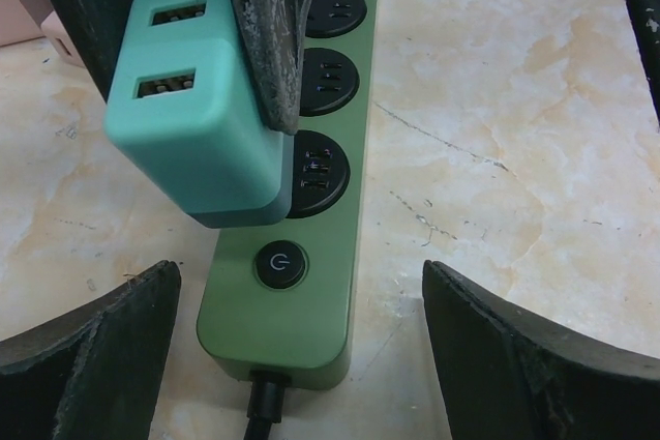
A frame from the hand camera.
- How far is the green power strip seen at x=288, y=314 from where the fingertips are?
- roughly 2.1cm
